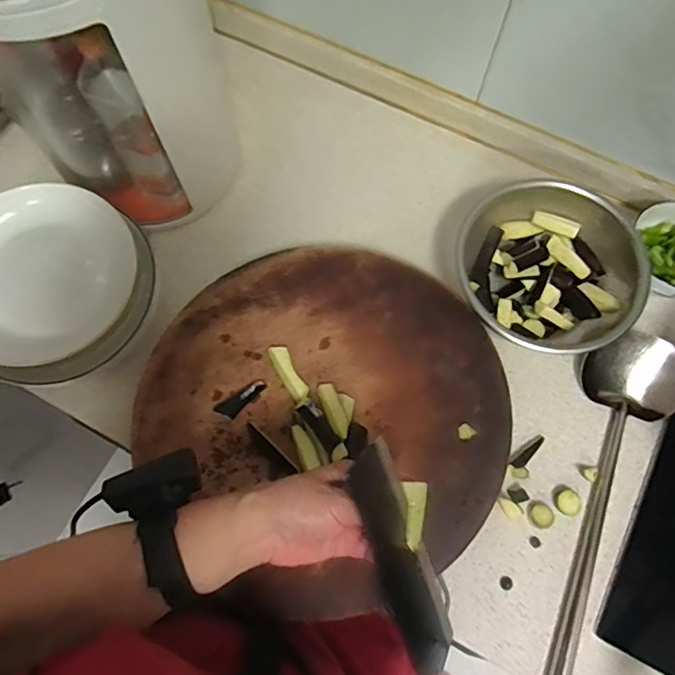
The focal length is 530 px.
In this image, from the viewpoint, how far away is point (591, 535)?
0.56 meters

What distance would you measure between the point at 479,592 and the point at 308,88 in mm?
652

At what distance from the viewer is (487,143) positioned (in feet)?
2.24

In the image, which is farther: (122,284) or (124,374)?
(124,374)

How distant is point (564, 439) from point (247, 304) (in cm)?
38.6

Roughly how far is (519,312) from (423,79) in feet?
1.07

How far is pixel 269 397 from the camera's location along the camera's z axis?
1.886ft

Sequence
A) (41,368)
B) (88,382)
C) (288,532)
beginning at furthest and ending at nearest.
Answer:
(88,382)
(41,368)
(288,532)

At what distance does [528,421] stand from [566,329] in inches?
4.56

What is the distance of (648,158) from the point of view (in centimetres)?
65.5

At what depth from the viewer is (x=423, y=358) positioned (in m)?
0.59

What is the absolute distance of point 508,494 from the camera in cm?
57.2

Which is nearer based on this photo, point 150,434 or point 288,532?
point 288,532

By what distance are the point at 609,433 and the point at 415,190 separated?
0.37m

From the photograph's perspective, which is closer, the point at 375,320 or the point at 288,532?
the point at 288,532

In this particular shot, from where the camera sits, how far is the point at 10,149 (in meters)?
0.69

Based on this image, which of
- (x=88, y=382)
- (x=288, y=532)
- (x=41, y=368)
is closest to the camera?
(x=288, y=532)

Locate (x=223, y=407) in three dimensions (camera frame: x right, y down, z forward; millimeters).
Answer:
(-121, 74, 568)

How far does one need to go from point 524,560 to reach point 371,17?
2.117ft

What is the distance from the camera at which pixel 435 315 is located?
1.961ft

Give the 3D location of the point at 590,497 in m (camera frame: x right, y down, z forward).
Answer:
(0.272, 0.172, 0.573)

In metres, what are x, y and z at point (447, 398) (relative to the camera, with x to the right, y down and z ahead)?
(0.118, 0.066, 0.576)

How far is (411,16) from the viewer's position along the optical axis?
627mm
